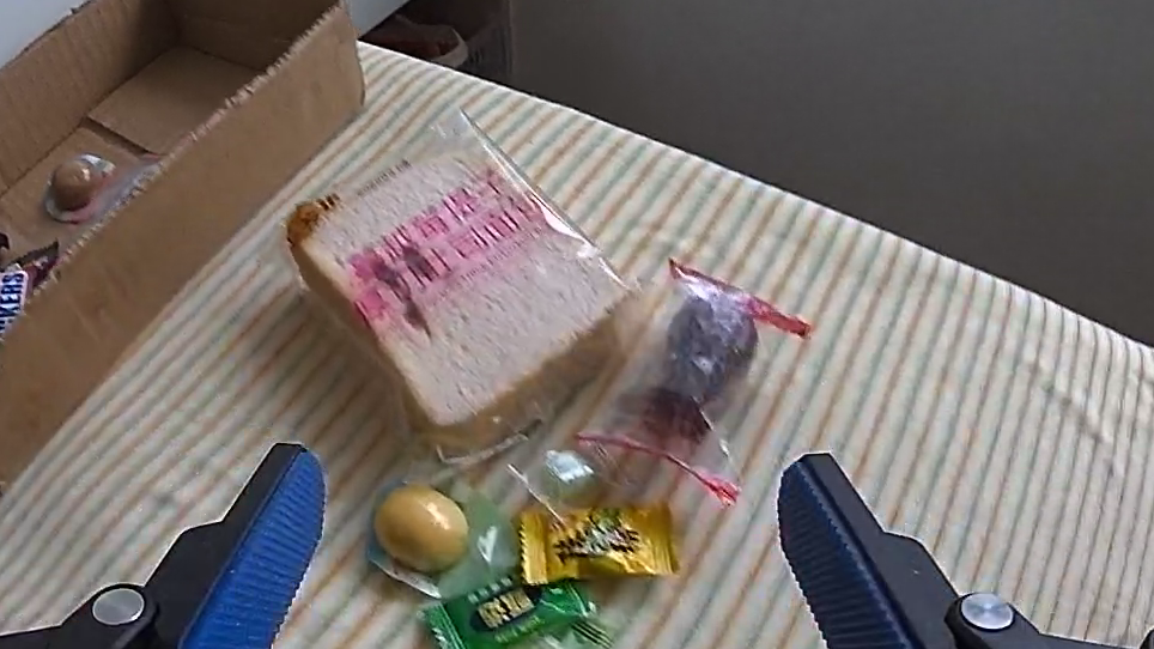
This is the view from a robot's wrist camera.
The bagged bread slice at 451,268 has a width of 0.077 m.
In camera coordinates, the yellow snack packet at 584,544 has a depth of 0.210 m.
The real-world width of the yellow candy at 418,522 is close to 0.030 m.
